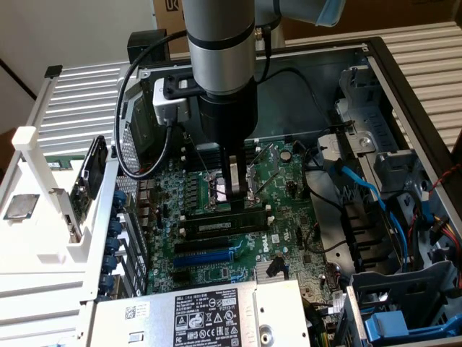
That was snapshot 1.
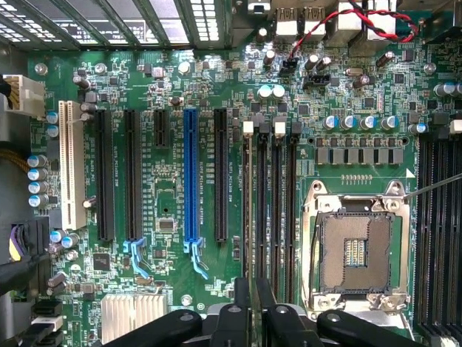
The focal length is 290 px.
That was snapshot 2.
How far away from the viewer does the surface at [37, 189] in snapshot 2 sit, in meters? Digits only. 0.198
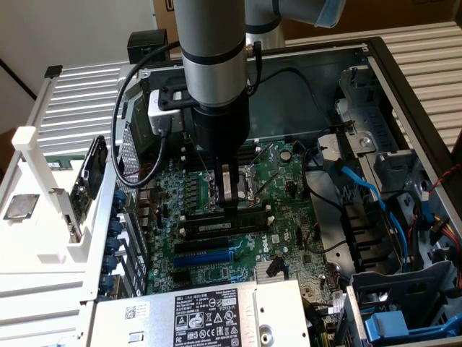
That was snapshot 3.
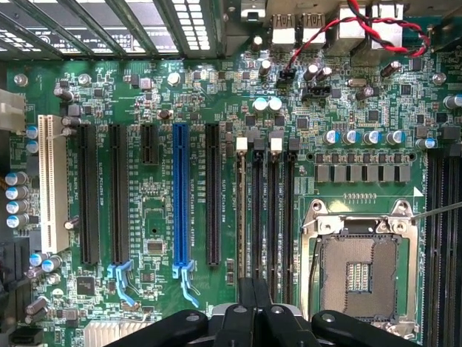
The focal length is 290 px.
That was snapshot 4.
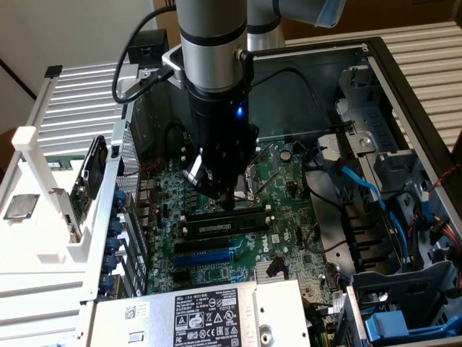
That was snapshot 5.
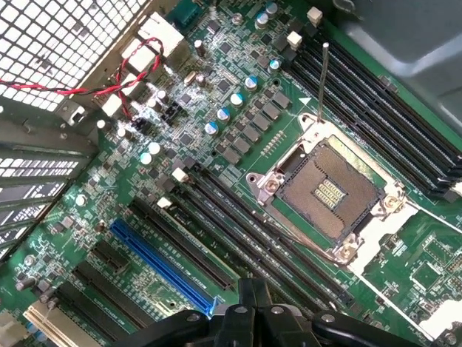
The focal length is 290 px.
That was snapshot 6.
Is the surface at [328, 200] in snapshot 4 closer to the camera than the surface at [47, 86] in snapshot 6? no
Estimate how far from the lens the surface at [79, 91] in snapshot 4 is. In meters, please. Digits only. 0.191
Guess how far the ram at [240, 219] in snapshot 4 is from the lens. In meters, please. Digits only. 0.191
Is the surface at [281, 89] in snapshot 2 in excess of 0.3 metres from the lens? no
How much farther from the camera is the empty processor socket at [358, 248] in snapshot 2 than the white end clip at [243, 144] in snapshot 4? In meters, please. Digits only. 0.035
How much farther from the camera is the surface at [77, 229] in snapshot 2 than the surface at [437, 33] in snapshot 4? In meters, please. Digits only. 0.027
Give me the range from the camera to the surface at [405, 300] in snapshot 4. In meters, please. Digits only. 0.192
